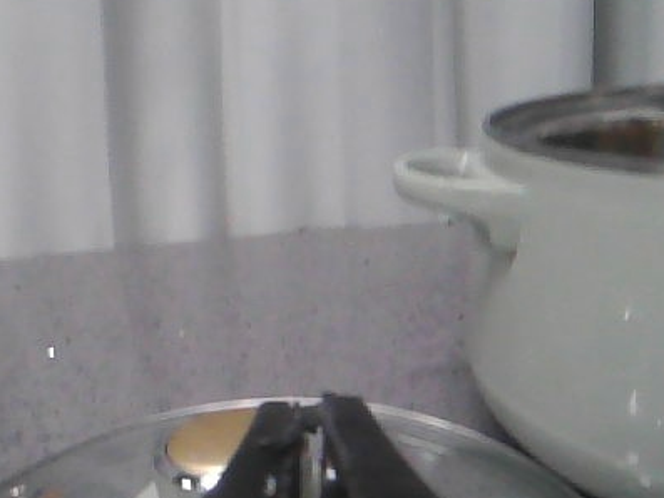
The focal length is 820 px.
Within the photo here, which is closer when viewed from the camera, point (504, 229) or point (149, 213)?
point (504, 229)

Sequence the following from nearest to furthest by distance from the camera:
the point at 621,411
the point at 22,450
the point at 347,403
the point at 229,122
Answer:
the point at 347,403 < the point at 621,411 < the point at 22,450 < the point at 229,122

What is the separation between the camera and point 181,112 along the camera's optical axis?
0.66 meters

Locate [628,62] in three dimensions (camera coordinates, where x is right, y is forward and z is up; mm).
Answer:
(253, 723, 160)

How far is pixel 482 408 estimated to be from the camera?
1.283 feet

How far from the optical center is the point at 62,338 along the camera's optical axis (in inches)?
19.67

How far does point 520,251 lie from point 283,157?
41.2 cm

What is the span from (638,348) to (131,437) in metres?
0.23

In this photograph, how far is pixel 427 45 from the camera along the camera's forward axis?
66.7cm

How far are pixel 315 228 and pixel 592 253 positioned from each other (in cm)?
45.4

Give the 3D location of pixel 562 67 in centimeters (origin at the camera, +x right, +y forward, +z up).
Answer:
(19.0, 69.3, 15.0)

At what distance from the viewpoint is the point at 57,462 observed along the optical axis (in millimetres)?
360

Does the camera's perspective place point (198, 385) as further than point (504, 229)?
Yes

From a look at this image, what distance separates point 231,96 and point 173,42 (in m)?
0.06

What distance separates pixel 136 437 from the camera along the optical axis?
377 mm

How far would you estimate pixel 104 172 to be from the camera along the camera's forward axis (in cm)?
65.6

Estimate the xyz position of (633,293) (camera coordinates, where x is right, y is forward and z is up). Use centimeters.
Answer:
(9.2, 25.5, -1.4)

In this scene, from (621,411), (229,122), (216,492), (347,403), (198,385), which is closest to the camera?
(216,492)

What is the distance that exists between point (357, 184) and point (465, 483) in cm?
39.7

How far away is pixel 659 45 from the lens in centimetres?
71.1

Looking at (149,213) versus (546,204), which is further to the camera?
(149,213)

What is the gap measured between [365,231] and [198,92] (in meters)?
0.18

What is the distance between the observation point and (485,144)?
31.8 cm
